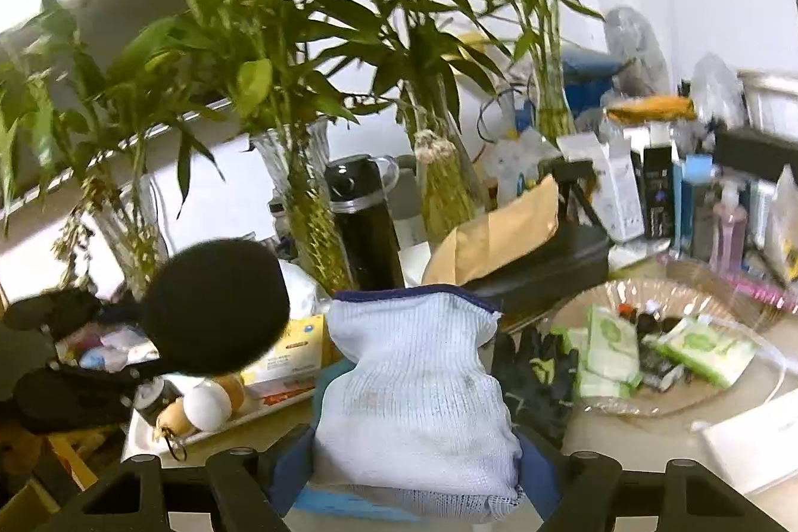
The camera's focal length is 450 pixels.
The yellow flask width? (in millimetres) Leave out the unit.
Can't see any yellow flask.
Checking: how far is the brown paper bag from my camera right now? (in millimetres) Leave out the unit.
508
